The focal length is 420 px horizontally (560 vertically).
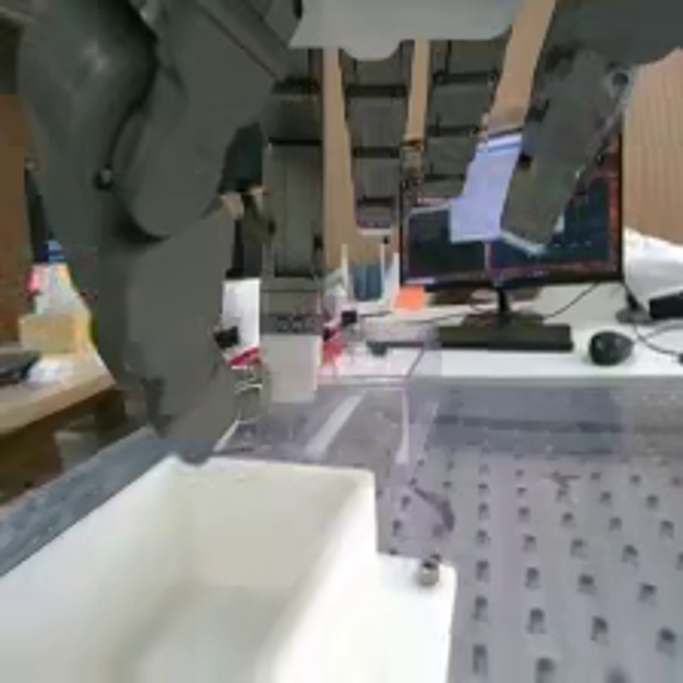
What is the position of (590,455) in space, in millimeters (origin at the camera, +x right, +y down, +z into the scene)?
(184, 66, 312)

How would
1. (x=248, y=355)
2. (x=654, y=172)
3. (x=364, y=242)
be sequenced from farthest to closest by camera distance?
(x=364, y=242) → (x=654, y=172) → (x=248, y=355)

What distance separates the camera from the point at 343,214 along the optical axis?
3.006m

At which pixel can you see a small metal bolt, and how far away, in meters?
(428, 571), 0.203 meters

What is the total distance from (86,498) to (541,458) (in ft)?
1.168

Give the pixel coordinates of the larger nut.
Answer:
(248, 391)

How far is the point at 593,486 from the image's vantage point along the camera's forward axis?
0.275 meters

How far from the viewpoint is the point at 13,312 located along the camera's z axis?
2286 millimetres

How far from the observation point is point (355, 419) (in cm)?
30.2

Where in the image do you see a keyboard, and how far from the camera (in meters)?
(507,333), 0.933 meters

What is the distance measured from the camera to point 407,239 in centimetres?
117.9

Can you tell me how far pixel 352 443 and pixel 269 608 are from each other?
0.406 ft

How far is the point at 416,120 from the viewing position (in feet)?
9.150

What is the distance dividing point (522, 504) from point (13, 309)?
9.236ft

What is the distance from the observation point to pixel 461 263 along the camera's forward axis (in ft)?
3.653

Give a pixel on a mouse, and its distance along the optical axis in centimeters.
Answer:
(611,349), 72.3 centimeters

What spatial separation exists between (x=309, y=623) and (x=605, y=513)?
209 mm

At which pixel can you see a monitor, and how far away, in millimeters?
[580, 230], 987 millimeters

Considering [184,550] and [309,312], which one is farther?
[184,550]

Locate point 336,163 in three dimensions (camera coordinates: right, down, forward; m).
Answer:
(-0.063, -0.955, 2.987)

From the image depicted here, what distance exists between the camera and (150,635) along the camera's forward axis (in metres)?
0.182

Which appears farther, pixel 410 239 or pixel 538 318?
pixel 410 239
